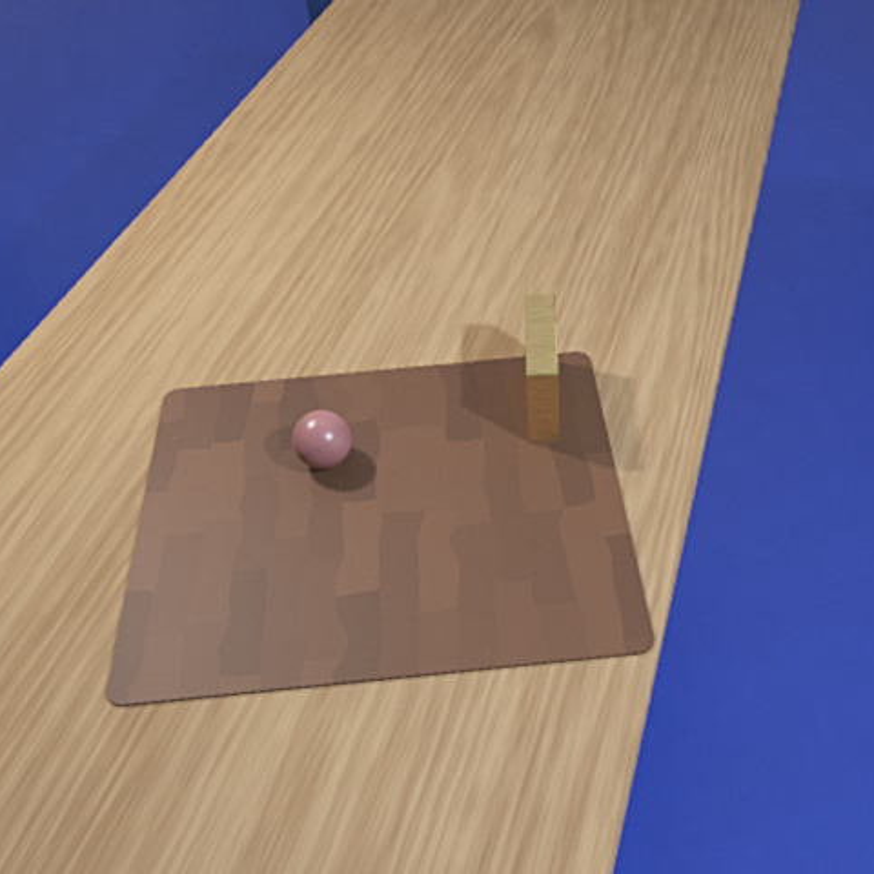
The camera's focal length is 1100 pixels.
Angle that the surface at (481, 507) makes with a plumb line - 90 deg
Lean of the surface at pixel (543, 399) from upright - 0 deg
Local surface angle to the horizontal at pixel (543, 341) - 0 deg
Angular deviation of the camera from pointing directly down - 46 deg
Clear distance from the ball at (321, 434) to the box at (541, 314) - 13.1 cm
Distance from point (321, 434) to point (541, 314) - 18.7 cm
